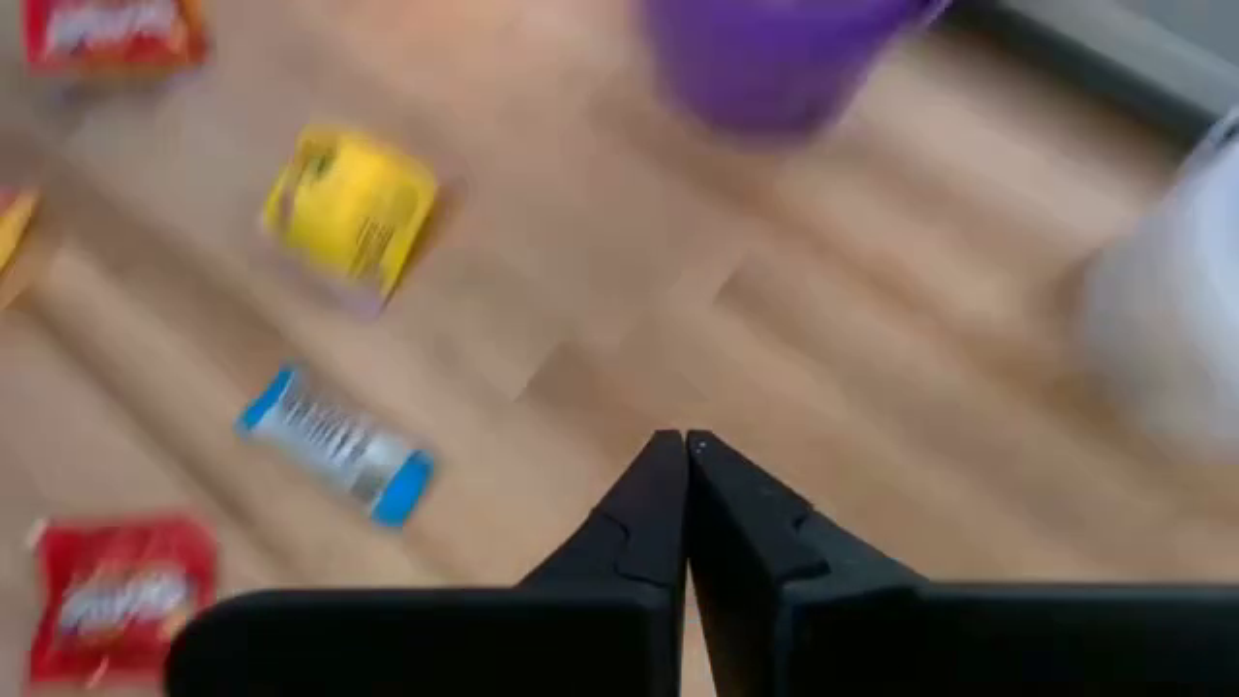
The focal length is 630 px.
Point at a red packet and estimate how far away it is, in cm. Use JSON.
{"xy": [130, 568], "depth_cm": 28.1}
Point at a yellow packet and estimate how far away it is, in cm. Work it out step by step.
Position in the image: (355, 192)
Edge pixels: (278, 179), (413, 246)
Apparent size = √((413 - 278)² + (246 - 179)²) = 151 px
True size ≈ 7.2 cm
Distance = focal length × true size / apparent size = 630 × 7.2 / 151 = 30.0 cm
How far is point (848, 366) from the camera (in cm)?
28.2
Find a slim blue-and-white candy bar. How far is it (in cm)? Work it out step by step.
Position in the image: (362, 457)
Edge pixels: (320, 473), (358, 415)
Apparent size = √((358 - 320)² + (473 - 415)²) = 69 px
True size ≈ 3.0 cm
Distance = focal length × true size / apparent size = 630 × 3.0 / 69 = 27.4 cm
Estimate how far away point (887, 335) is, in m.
0.28
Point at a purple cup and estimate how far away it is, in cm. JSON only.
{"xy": [763, 59], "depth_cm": 22.8}
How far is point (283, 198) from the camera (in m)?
0.30
